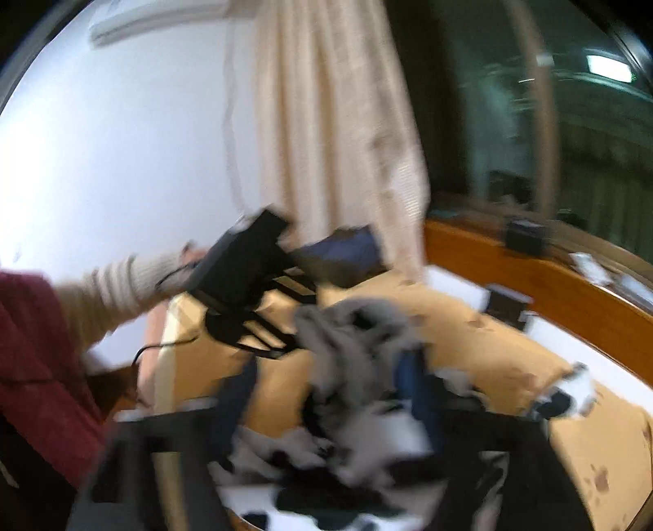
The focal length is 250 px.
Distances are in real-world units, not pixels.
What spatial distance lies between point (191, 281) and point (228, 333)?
6.7cm

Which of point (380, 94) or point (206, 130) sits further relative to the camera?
point (206, 130)

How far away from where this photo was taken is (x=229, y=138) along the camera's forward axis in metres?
0.986

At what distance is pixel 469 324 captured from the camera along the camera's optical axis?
1.417ft

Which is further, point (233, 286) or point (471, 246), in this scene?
point (471, 246)

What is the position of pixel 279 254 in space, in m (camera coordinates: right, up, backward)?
(-0.056, 0.037, -0.279)

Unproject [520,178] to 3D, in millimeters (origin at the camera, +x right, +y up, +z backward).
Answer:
(433, 247, -408)

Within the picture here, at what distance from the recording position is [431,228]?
1.791 feet

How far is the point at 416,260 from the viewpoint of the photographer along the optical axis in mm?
615

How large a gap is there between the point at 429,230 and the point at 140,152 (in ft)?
4.271

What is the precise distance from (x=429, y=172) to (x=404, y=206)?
19.9 cm

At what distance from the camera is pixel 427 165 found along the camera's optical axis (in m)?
0.657

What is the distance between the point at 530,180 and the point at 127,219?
5.162ft

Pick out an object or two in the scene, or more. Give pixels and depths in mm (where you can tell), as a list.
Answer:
- white wall (114, 143)
- dark window (551, 123)
- beige curtain (327, 143): 761 mm
- cream ribbed sleeve (118, 286)

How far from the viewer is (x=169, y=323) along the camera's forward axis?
1.568 ft

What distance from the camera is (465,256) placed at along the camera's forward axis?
1.586 ft

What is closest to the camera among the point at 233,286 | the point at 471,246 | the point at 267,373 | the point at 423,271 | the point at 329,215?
the point at 233,286

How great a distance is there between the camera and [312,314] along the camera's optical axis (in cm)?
26.4
